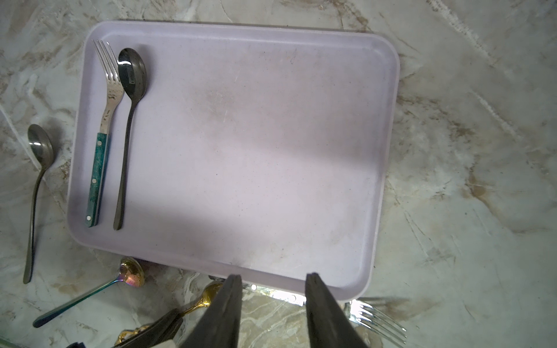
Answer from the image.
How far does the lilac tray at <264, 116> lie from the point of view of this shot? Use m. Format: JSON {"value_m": 0.230}
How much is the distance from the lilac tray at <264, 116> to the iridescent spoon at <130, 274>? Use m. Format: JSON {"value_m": 0.244}
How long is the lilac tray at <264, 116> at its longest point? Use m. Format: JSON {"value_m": 0.388}
